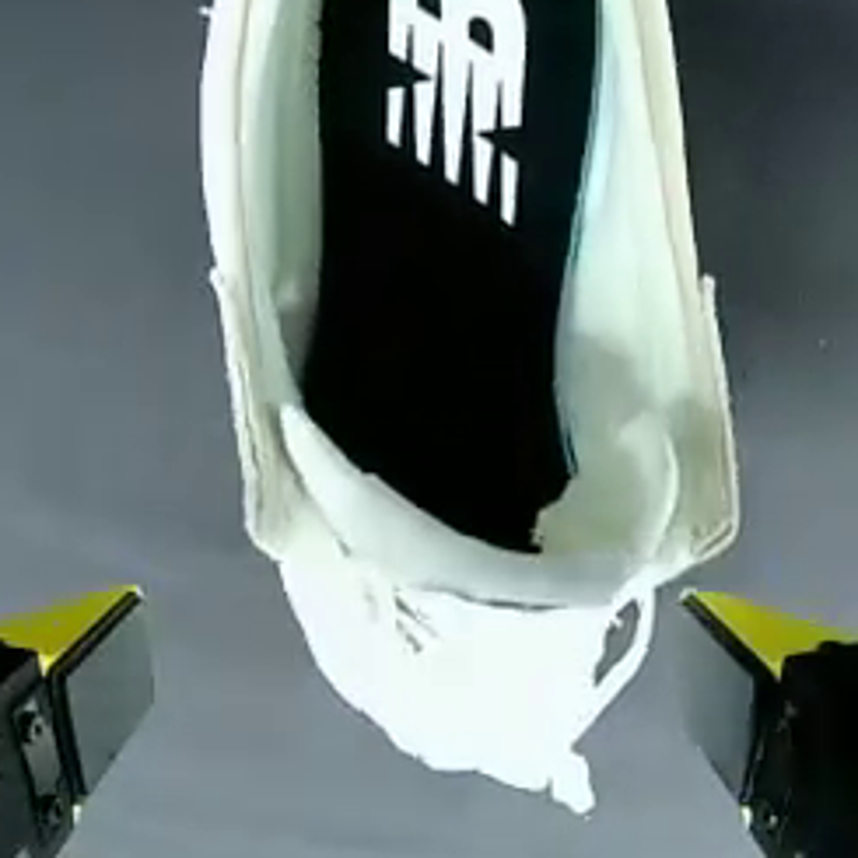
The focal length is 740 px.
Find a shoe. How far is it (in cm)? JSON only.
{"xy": [467, 295], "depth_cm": 16.8}
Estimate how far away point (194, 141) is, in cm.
19.4
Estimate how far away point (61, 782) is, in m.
0.072
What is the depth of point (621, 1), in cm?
10.0
